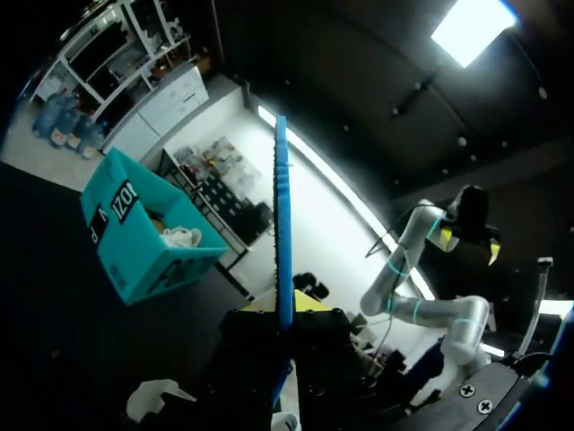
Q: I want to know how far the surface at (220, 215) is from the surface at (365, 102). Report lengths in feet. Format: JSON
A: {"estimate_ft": 8.9}
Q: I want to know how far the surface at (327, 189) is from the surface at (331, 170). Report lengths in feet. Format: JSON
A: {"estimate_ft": 1.8}
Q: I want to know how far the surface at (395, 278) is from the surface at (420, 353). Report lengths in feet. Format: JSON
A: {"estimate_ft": 16.3}
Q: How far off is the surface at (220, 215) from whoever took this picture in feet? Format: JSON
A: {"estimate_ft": 9.0}
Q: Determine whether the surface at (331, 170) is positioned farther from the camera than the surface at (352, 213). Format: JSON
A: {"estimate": false}
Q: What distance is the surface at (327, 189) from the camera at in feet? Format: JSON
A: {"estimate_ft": 11.1}
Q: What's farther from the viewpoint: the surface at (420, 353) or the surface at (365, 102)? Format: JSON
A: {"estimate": "surface at (420, 353)"}
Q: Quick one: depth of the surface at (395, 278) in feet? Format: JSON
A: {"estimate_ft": 1.8}
